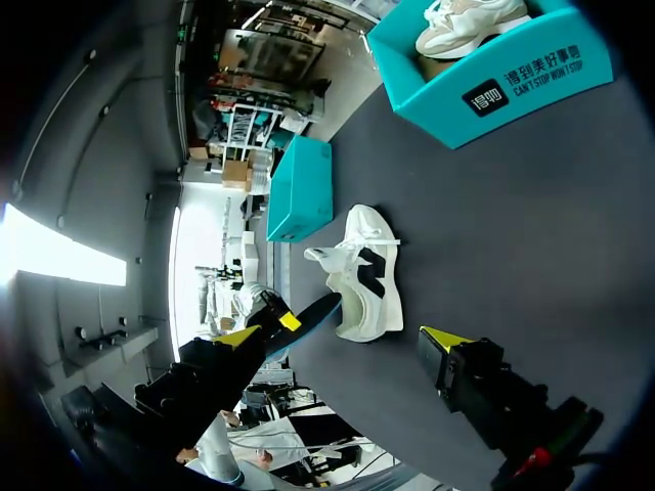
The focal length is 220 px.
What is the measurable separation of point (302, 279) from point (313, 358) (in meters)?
0.329

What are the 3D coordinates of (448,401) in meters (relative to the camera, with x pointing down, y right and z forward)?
(0.061, 0.044, 0.064)

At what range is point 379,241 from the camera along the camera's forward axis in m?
0.387

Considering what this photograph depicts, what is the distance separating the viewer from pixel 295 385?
6.845 ft

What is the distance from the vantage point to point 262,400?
1.965 metres

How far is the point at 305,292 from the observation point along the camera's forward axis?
2.796ft

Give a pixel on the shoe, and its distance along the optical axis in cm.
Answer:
(364,272), 39.1 cm

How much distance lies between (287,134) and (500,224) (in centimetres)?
401.4

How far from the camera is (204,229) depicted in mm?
4038

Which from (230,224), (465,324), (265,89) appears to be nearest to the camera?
(465,324)

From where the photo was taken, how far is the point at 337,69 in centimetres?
255.8

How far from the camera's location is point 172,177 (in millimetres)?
3722

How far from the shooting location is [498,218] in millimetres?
238

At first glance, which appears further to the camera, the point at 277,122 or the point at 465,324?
the point at 277,122

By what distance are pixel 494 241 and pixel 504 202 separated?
0.058 m

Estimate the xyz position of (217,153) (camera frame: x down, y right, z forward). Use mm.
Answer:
(-2211, -2797, 3895)

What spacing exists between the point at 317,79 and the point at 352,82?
1669 millimetres

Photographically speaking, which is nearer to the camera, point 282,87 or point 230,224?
point 282,87
